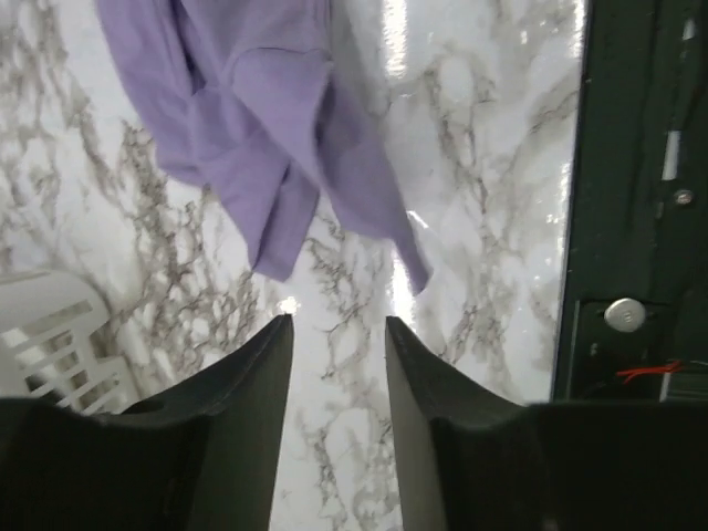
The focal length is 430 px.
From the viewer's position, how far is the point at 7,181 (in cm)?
49.0

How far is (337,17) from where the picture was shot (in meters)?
0.357

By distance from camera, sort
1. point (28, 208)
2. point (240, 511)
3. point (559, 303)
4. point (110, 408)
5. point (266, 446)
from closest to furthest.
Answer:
point (240, 511) → point (266, 446) → point (559, 303) → point (110, 408) → point (28, 208)

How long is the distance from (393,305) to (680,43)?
11.65 inches

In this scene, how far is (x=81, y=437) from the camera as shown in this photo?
0.041 meters

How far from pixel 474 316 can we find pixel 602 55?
22.9cm

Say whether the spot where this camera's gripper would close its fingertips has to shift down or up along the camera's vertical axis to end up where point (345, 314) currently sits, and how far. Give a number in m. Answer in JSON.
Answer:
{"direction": "down", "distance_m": 0.024}

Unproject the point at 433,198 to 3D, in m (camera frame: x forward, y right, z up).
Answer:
(0.377, 0.066, 0.063)

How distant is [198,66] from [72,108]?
174 millimetres

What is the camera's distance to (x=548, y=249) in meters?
0.364

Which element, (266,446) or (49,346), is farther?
(49,346)

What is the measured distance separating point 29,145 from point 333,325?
1.274 ft

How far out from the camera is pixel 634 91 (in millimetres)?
320

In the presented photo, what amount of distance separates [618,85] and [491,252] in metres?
0.156

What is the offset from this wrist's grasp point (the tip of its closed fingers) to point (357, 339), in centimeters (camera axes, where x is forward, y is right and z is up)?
(28.0, 0.7, -4.9)

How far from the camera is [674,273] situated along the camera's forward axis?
342 millimetres

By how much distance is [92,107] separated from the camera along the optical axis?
1.435 ft

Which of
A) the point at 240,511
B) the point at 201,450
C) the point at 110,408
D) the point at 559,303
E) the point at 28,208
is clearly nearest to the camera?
the point at 201,450

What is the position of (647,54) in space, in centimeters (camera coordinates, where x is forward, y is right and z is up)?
(31.2, 21.2, 15.7)

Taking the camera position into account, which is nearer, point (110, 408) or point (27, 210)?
point (110, 408)

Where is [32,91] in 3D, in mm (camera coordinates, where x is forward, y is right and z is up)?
(450, -341, 189)

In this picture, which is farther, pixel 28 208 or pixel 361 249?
pixel 28 208

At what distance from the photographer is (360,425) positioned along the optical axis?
0.456 meters

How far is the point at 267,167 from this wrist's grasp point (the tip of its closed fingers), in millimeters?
249

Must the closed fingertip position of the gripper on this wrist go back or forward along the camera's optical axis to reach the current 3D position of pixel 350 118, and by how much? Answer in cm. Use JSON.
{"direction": "forward", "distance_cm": 13.7}

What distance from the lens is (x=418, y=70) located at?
35.3cm

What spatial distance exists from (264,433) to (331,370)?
1.140 feet
